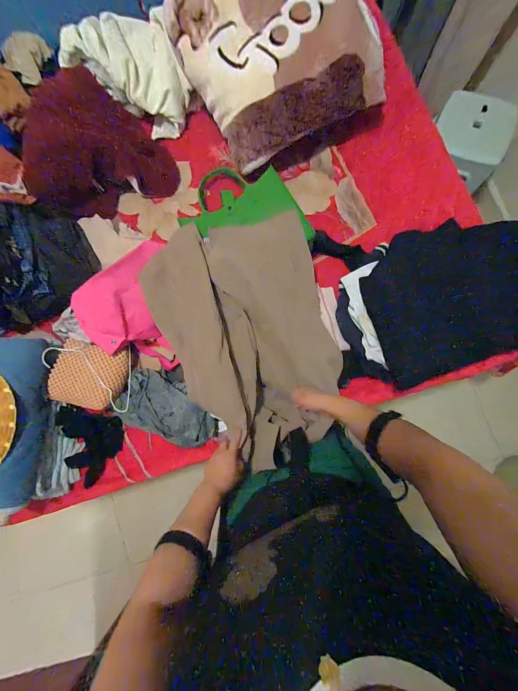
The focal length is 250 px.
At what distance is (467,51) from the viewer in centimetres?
87.9

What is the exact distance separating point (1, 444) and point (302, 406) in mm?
766

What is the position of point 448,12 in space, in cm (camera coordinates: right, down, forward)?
(65.7, -115.0, 88.1)

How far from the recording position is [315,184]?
0.812 metres

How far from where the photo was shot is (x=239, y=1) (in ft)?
2.057

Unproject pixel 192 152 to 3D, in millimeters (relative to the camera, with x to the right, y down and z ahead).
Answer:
(-224, -650, 859)

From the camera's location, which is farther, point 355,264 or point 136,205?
point 136,205

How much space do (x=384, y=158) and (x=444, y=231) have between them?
44.4cm

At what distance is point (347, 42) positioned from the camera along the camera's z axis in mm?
634

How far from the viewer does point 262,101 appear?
0.666m

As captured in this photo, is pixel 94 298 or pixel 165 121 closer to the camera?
pixel 94 298

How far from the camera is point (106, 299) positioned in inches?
27.85

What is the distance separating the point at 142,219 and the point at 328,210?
61.6 centimetres

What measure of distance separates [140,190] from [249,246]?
0.504m

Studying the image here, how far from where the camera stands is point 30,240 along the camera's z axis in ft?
2.479

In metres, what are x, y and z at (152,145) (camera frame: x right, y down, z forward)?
(-0.360, -0.676, 0.863)

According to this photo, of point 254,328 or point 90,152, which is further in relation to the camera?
point 90,152

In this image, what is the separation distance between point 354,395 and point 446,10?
1.368 metres

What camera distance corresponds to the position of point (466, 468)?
0.309 meters

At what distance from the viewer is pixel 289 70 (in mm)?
643

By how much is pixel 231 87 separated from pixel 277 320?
641mm
